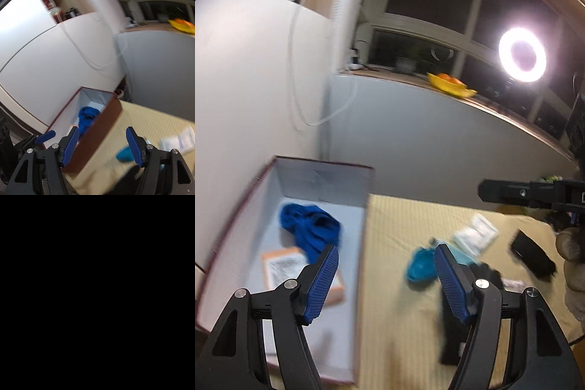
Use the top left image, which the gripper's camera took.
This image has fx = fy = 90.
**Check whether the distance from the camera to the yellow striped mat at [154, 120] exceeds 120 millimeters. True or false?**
true

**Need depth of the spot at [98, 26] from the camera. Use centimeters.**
Somewhere near 39.9 centimeters.

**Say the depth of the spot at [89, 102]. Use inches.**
The camera is 18.1 inches from the spot at [89, 102].

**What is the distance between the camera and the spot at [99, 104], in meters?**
Looks like 0.426 meters.

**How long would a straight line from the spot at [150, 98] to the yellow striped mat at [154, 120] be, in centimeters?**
Straight line: 53.0 centimeters.

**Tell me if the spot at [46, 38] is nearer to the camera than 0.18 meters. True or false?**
false

